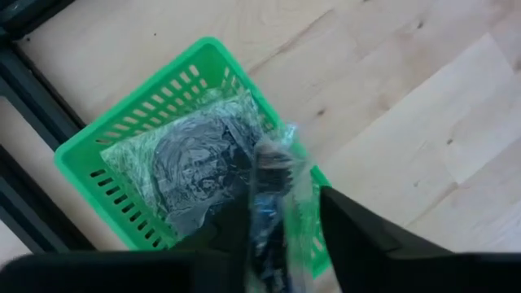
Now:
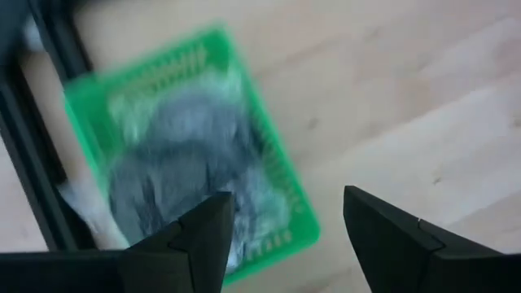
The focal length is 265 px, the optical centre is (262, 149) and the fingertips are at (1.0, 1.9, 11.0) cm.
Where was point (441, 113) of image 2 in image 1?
[445, 72]
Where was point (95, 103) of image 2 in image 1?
[90, 155]
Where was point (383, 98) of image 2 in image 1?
[386, 69]
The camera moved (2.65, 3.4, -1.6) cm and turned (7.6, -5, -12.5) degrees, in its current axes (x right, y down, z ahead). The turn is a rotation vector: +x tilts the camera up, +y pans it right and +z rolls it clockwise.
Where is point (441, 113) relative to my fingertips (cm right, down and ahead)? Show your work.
Same point in image 1: (445, 72)
Lens distortion: small
Without the rotation = (445, 72) rotated by (-7.6, 5, 12.5) degrees = (487, 150)
Shift in x = 487 - 441 = 46 px
Pixels from centre = 487 - 262 = 225 px
Depth = (focal length · move right - pixels from centre · move ahead) / shift = (265 · 2.65 - 225 · (-1.6)) / 46 = (702.25 - (-360)) / 46 = 1062.25 / 46 = 23.1 cm
Right of the camera ≈ 15.9 cm
Down from the camera ≈ -3.2 cm
Offset = (right, down, depth) - fingertips = (15.9, -3.2, 23.1) - (1.0, 1.9, 11.0) = (14.9, -5.1, 12.1) cm
If I closed now, would that point be between the fingertips? no
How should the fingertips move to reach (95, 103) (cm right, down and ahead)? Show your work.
Same point in image 1: (90, 155)
Lens distortion: small
Without the rotation = (90, 155) rotated by (-7.6, 5, 12.5) degrees = (120, 156)
Shift in y = 156 - 103 = 53 px
Pixels from centre = 156 - 149 = 7 px
Depth = (focal length · move down - pixels from centre · move ahead) / shift = (265 · 3.4 - 7 · (-1.6)) / 53 = (901 - (-11.2)) / 53 = 912.2 / 53 = 17.2 cm
Right of the camera ≈ -11.0 cm
Down from the camera ≈ -3.0 cm
Offset = (right, down, depth) - fingertips = (-11.0, -3.0, 17.2) - (1.0, 1.9, 11.0) = (-12.0, -4.9, 6.2) cm
If I closed now, would that point be between the fingertips? no
